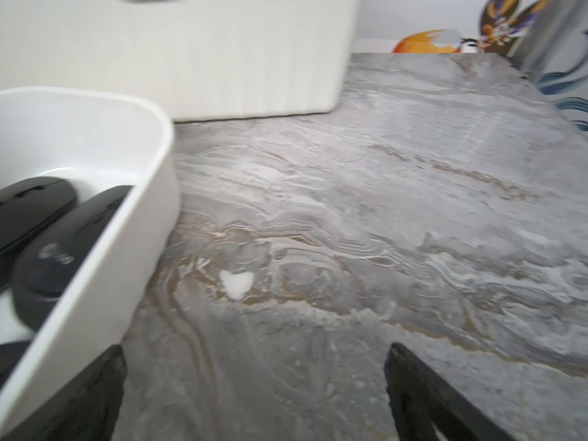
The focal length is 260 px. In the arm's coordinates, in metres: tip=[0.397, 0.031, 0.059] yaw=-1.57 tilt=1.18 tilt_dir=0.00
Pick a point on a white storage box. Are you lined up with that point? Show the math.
White storage box: pixel (224, 47)
Where the gripper would land, going straight down: (260, 386)
Offset right in the picture ≈ -0.029 m
Offset up in the picture ≈ 0.202 m
Picture right, in the arm's axes = (cos(yaw), sin(yaw)) = (cos(-1.57), sin(-1.57)) = (0.001, -1.000)
Picture up, in the arm's axes = (-sin(yaw), cos(yaw)) = (1.000, 0.001)
Move = offset right × picture right + offset up × picture up = -0.029 × (0.001, -1.000) + 0.202 × (1.000, 0.001) = (0.202, 0.029) m
Goal = tip + move = (0.397, 0.031) + (0.202, 0.029) = (0.599, 0.060) m
Distance to move = √(0.202² + 0.029²) = 0.204 m
Lined up (within 0.02 m)? 0.204 ≥ 0.02, so no
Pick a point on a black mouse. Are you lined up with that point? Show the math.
Black mouse: pixel (47, 264)
Where the gripper would land, going straight down: (260, 386)
Offset right in the picture ≈ -0.106 m
Offset up in the picture ≈ 0.042 m
Picture right, in the arm's axes = (cos(yaw), sin(yaw)) = (cos(-1.57), sin(-1.57)) = (0.001, -1.000)
Picture up, in the arm's axes = (-sin(yaw), cos(yaw)) = (1.000, 0.001)
Move = offset right × picture right + offset up × picture up = -0.106 × (0.001, -1.000) + 0.042 × (1.000, 0.001) = (0.042, 0.106) m
Goal = tip + move = (0.397, 0.031) + (0.042, 0.106) = (0.439, 0.137) m
Distance to move = √(0.042² + 0.106²) = 0.114 m
Lined up (within 0.02 m)? 0.114 ≥ 0.02, so no
